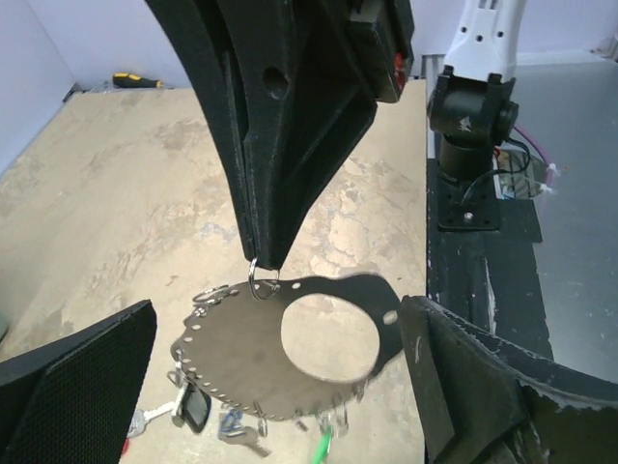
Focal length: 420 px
Q: distance from camera to the spot at pixel x=520, y=271?
A: Looks like 17.6 inches.
Q: Can you tell how far the spot at pixel x=142, y=213 is from the camera?
A: 23.5 inches or so.
Q: Please identify which of the spot at pixel x=519, y=426 and the spot at pixel x=410, y=281 is nearest the camera.
A: I'd say the spot at pixel x=519, y=426.
Q: I want to know how far the spot at pixel x=577, y=38 is from the camera.
A: The spot at pixel x=577, y=38 sits about 26.1 inches away.
Q: What's the depth of the spot at pixel x=582, y=93 in this frame?
A: About 24.2 inches from the camera.
Q: From this vantage point, how far off is the spot at pixel x=45, y=186?
A: Roughly 26.6 inches.
Q: Based on this photo, what's the distance between the spot at pixel x=577, y=38 and the spot at pixel x=142, y=213?
A: Looks like 28.7 inches.
Q: The spot at pixel x=45, y=186 is how far from the spot at pixel x=520, y=271?
A: About 27.9 inches, straight-line.
